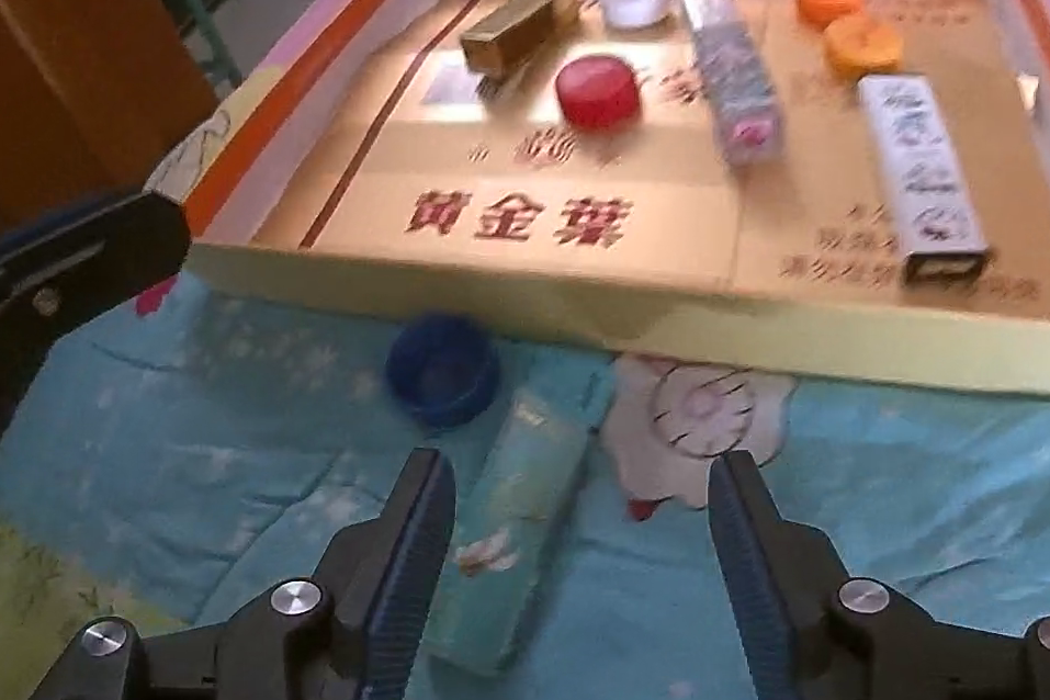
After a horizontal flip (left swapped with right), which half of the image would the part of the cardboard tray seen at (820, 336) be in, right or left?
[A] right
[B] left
B
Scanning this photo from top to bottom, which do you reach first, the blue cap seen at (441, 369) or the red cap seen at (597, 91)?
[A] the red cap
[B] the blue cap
A
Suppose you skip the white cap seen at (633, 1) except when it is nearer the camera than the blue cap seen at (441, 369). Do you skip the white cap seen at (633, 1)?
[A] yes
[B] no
A
